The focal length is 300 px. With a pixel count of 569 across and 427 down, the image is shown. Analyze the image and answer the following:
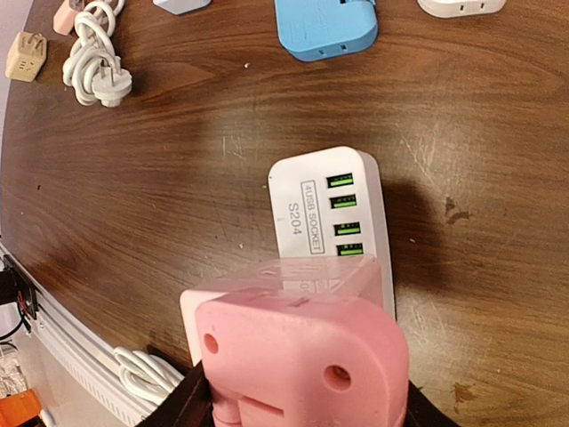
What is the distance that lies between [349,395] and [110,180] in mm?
272

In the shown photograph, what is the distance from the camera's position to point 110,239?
9.95 inches

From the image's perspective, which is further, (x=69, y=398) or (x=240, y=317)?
(x=69, y=398)

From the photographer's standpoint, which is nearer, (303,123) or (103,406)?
(303,123)

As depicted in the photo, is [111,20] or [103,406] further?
[103,406]

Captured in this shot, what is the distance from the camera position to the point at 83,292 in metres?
0.289

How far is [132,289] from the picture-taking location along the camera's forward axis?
24.5 centimetres

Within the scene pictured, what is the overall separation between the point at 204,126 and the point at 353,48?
11.1 cm

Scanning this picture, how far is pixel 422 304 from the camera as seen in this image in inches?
5.88

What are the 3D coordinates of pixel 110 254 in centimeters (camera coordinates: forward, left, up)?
(25.5, 17.2, -4.2)

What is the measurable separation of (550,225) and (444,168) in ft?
0.227

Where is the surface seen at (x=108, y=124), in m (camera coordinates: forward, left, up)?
(0.246, 0.172, 0.083)

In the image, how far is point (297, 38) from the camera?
151 mm

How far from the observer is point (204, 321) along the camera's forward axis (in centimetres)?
7.2

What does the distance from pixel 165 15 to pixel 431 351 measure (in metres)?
0.323

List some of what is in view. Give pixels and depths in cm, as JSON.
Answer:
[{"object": "chunky pink plug", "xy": [302, 359], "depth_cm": 5.7}, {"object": "white socket strip", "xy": [328, 209], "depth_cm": 13.7}]

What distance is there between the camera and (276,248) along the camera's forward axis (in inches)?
7.18

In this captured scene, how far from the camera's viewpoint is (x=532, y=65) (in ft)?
0.374
